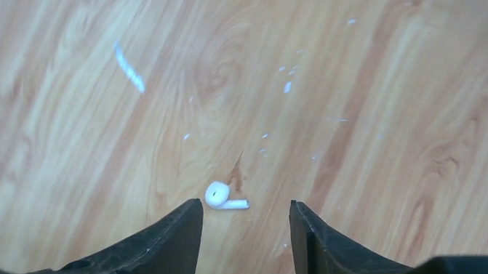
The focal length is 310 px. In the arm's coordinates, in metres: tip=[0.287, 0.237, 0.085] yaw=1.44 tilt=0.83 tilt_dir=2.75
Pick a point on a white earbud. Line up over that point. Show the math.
White earbud: pixel (217, 192)
Where the gripper would land: (223, 190)
Offset right in the picture ≈ -0.004 m
Offset up in the picture ≈ -0.001 m
Picture right, in the arm's axes = (cos(yaw), sin(yaw)) = (cos(1.44), sin(1.44)) = (0.130, 0.991)
Picture up, in the arm's axes = (-sin(yaw), cos(yaw)) = (-0.991, 0.130)
Move = offset right * picture right + offset up * picture up = -0.004 * (0.130, 0.991) + (-0.001) * (-0.991, 0.130) = (0.000, -0.004) m
Target = tip + move = (0.287, 0.237) + (0.000, -0.004) = (0.287, 0.233) m
Distance to move = sqrt(0.000^2 + (-0.004)^2) = 0.004 m
Already lined up (within 0.02 m)? 0.004 < 0.02, so yes
